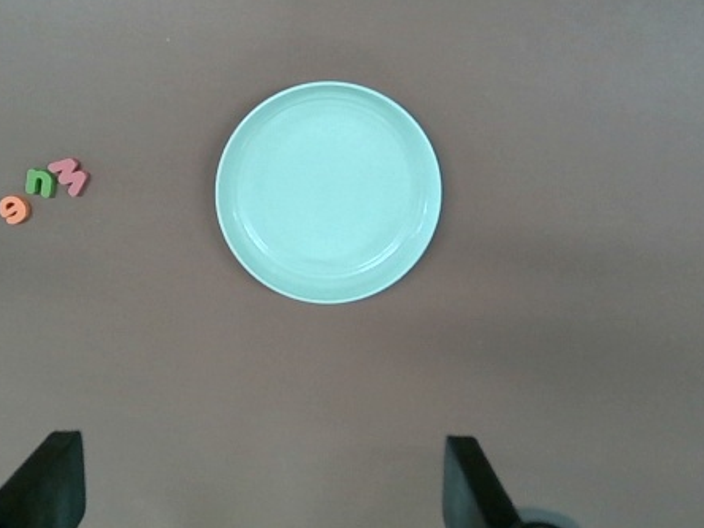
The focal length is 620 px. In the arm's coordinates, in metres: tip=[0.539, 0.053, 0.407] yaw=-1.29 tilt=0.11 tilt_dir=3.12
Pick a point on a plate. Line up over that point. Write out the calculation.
Plate: pixel (329, 172)
Where the gripper would land: (307, 194)
Gap right in the picture ≈ 0.020 m
Gap up in the picture ≈ 0.021 m
Picture right, in the arm's axes = (cos(yaw), sin(yaw)) = (cos(-1.29), sin(-1.29)) = (0.277, -0.961)
Picture up, in the arm's axes = (-sin(yaw), cos(yaw)) = (0.961, 0.277)
Move = gap right × picture right + gap up × picture up = 0.020 × (0.277, -0.961) + 0.021 × (0.961, 0.277) = (0.026, -0.013) m
New position = tip + move = (0.539, 0.053) + (0.026, -0.013) = (0.565, 0.040) m
Length of the move = √(0.026² + (-0.013)²) = 0.029 m
Lined up before the move (within 0.02 m)? 0.029 ≥ 0.02, so no
